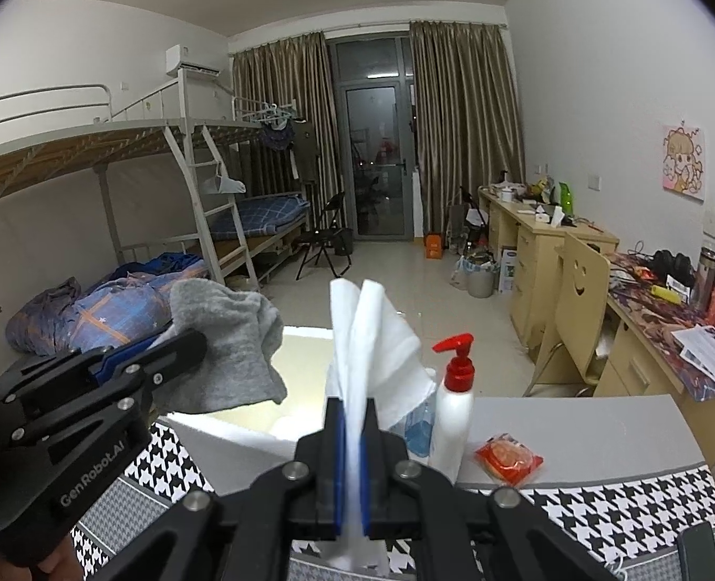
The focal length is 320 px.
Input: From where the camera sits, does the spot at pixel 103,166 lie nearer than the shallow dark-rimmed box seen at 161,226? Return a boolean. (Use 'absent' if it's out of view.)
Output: absent
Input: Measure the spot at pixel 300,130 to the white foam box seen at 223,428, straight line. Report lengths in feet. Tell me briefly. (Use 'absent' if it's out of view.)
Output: The distance is about 11.1 feet.
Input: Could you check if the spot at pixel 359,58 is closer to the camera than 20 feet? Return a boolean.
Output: true
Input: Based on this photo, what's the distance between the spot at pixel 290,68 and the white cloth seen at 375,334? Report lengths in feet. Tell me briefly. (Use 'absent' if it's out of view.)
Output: Around 13.2 feet, point to point.
